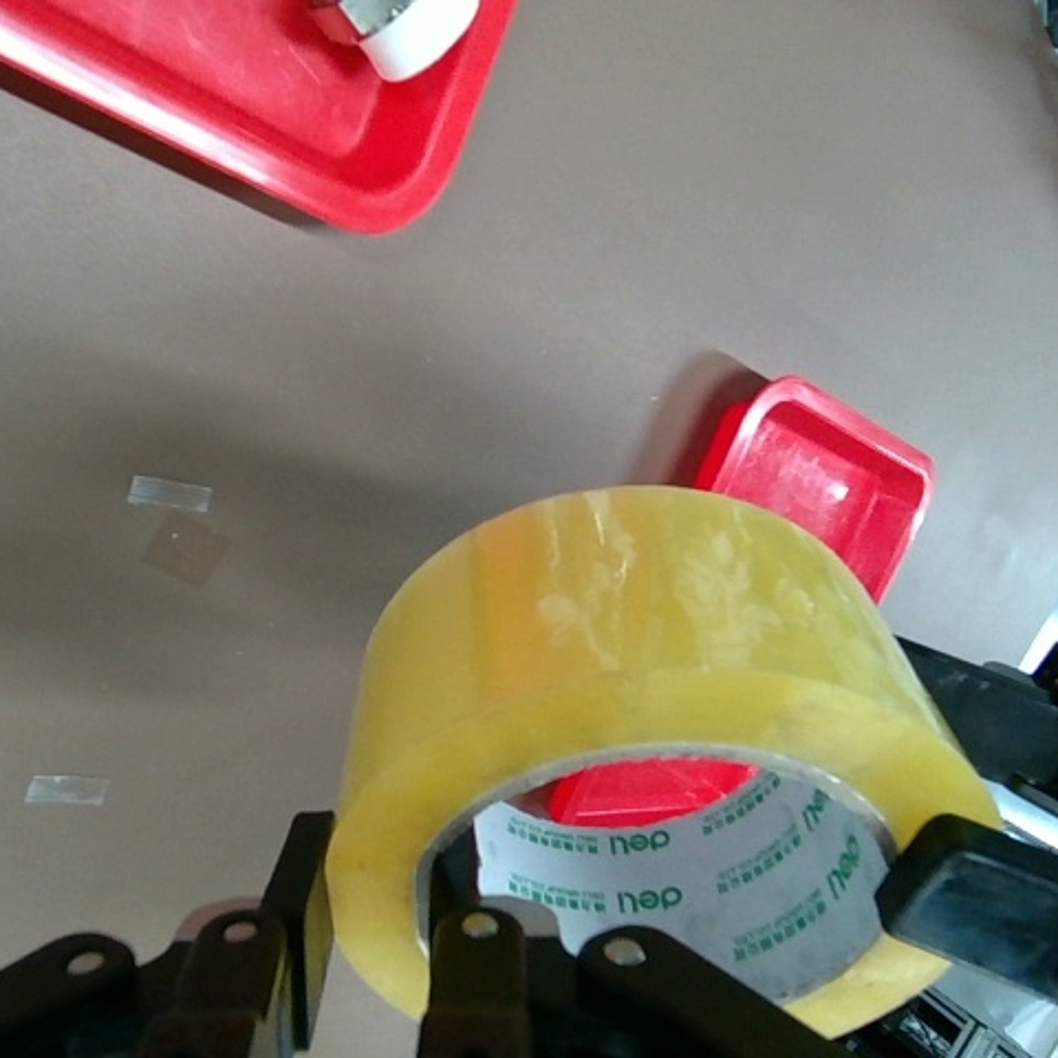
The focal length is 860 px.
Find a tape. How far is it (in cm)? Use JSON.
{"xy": [618, 622], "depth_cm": 11.9}
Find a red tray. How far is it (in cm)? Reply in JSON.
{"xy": [236, 82], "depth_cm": 28.8}
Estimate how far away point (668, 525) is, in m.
0.135
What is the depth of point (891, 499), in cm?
63.3
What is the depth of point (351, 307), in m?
0.345
